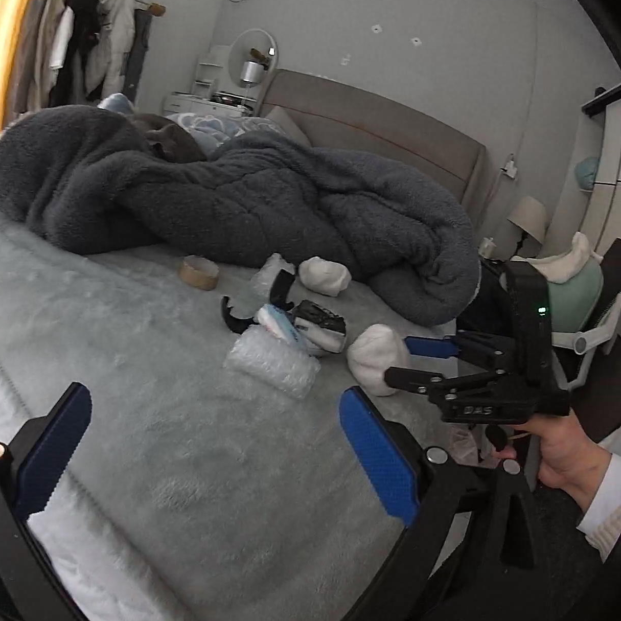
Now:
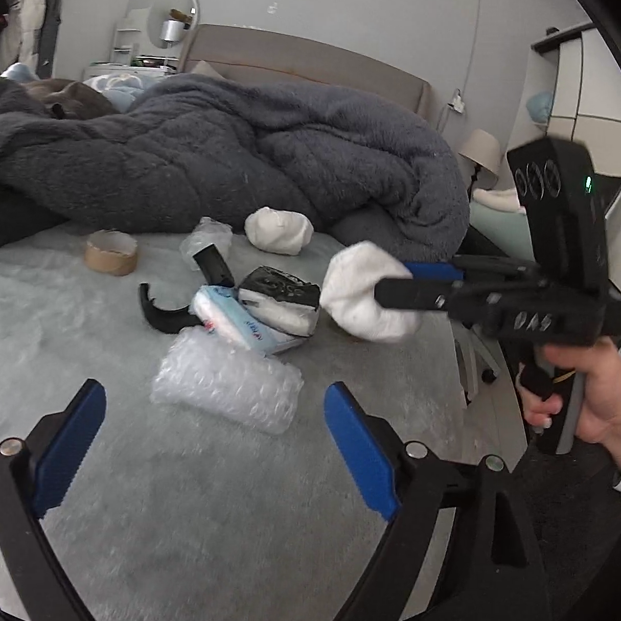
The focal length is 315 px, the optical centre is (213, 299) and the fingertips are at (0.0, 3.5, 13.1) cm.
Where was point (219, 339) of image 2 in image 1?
[272, 334]
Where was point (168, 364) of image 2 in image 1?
[239, 342]
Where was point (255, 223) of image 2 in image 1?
[307, 267]
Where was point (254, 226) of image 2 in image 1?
[306, 270]
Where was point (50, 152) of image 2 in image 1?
[164, 191]
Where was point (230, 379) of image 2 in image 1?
[275, 357]
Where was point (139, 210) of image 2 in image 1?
[222, 245]
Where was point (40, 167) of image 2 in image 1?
[156, 201]
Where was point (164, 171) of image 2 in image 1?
[243, 218]
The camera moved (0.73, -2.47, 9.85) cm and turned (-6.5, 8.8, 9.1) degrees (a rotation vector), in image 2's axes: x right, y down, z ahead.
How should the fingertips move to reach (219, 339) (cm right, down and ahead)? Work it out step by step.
Match in image 1: (272, 334)
Lens distortion: small
Without the rotation = (272, 334) rotated by (6.5, -8.8, -9.1) degrees = (225, 292)
Disparity in y = 292 − 339 = -47 px
Pixels from centre = 292 − 299 = -7 px
Depth = (focal length × move down − pixels from centre × move ahead) ÷ disparity = (315 × (-2.47) − (-7) × 9.85) ÷ (-47) = (-778.05 − (-68.95)) ÷ (-47) = -709.1 ÷ (-47) = 15.1 cm
Right of the camera = (x − centre x) × depth ÷ focal length = (219 − 213) × 15.1 ÷ 315 = 0.3 cm
Down from the camera = (y − centre y) × depth ÷ focal length = (339 − 299) × 15.1 ÷ 315 = 1.9 cm
Offset = (right, down, depth) − fingertips = (0.3, 1.9, 15.1) − (0.0, 3.5, 13.1) = (0.3, -1.6, 2.0) cm
Between the fingers? no
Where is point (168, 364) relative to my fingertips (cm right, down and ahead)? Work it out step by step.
Match in image 1: (239, 342)
Lens distortion: small
Without the rotation = (239, 342) rotated by (6.5, -8.8, -9.1) degrees = (194, 305)
Disparity in y = 305 − 364 = -59 px
Pixels from centre = 305 − 299 = 6 px
Depth = (focal length × move down − pixels from centre × move ahead) ÷ disparity = (315 × (-2.47) − 6 × 9.85) ÷ (-59) = (-778.05 − 59.1) ÷ (-59) = -837.15 ÷ (-59) = 14.2 cm
Right of the camera = (x − centre x) × depth ÷ focal length = (168 − 213) × 14.2 ÷ 315 = -2.0 cm
Down from the camera = (y − centre y) × depth ÷ focal length = (364 − 299) × 14.2 ÷ 315 = 2.9 cm
Offset = (right, down, depth) − fingertips = (-2.0, 2.9, 14.2) − (0.0, 3.5, 13.1) = (-2.0, -0.6, 1.1) cm
Between the fingers? maybe
